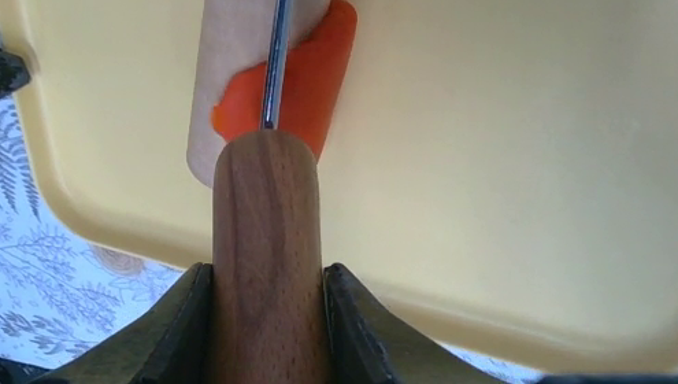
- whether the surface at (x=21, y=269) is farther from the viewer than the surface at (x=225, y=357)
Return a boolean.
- True
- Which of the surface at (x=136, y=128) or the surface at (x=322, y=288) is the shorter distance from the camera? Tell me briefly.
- Closer: the surface at (x=322, y=288)
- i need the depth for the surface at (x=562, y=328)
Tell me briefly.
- 25.1cm.
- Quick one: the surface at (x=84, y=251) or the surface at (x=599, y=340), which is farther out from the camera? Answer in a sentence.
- The surface at (x=84, y=251), it's more distant.
